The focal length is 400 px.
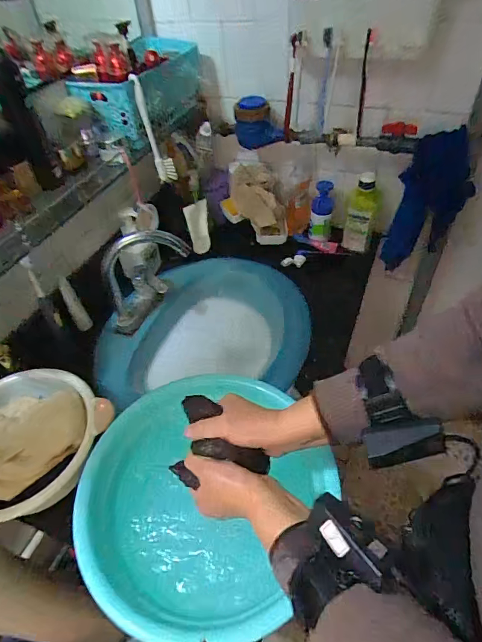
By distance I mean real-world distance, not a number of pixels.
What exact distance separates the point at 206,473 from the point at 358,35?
2.499ft

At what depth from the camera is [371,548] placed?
0.29 meters

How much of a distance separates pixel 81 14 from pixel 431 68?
803 mm

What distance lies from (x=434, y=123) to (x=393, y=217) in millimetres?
199

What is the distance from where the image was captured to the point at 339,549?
0.30 m

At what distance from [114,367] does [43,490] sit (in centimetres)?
28.8

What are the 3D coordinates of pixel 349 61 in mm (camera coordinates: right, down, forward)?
(196, -471, 716)

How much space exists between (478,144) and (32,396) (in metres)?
0.95

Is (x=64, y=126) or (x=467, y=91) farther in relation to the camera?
(x=467, y=91)

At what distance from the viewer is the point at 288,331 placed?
2.869ft

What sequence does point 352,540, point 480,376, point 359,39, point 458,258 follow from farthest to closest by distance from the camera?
1. point 458,258
2. point 359,39
3. point 480,376
4. point 352,540

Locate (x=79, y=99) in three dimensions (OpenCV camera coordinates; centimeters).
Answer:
(-28.6, -39.2, 70.1)

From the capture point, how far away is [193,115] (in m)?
0.86

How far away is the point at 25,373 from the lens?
0.67 m

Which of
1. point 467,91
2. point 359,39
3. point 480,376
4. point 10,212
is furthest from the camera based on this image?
point 467,91

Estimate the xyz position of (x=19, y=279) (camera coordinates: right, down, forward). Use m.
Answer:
(-0.386, -0.073, 0.690)

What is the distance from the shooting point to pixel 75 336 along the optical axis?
2.577 feet

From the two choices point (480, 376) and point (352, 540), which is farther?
point (480, 376)

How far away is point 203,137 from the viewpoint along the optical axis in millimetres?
906

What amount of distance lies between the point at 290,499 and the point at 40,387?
0.47m

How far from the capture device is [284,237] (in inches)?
39.32

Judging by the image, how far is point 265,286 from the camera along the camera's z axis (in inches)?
36.64

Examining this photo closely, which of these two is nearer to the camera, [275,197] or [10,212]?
[10,212]
